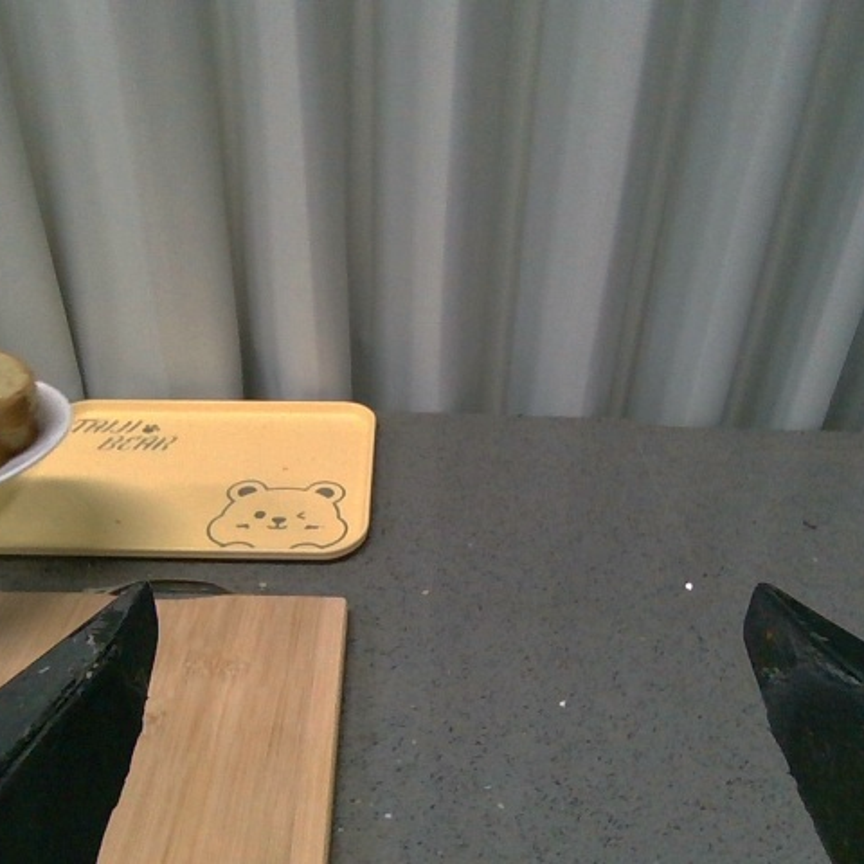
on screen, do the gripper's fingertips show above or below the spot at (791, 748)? Above
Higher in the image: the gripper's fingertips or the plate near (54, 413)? The plate near (54, 413)
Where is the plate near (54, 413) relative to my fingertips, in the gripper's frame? Left by 20.9 cm / down by 13.7 cm / forward by 31.6 cm
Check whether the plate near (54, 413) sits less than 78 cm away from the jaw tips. Yes
